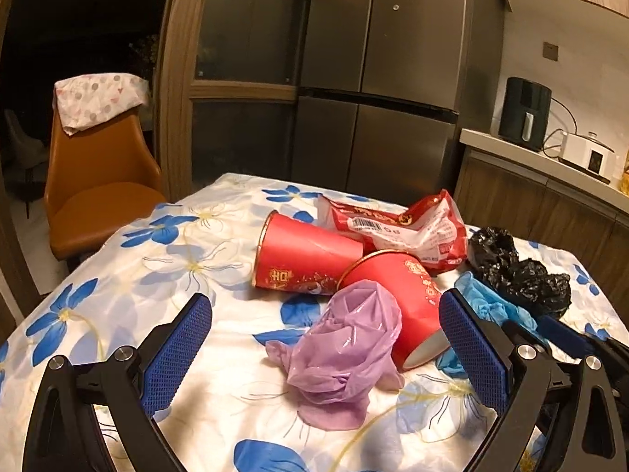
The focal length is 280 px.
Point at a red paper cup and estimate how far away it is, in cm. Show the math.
Position in the image: (299, 255)
Opposite edges: (257, 245), (340, 276)
Span in pixels = sqrt((340 - 257)^2 + (276 - 245)^2) = 89 px
True span ≈ 7.0 cm
Distance from the camera = focal length * true span / span in pixels = 280 * 7.0 / 89 = 22.0 cm
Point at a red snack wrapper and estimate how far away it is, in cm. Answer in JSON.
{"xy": [429, 230], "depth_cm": 24.6}
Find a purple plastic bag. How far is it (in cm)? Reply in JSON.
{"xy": [342, 357], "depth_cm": 13.7}
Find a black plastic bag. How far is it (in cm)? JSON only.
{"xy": [526, 282], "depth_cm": 21.2}
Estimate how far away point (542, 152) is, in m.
0.954
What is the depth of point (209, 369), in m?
0.150
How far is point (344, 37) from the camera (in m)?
0.922
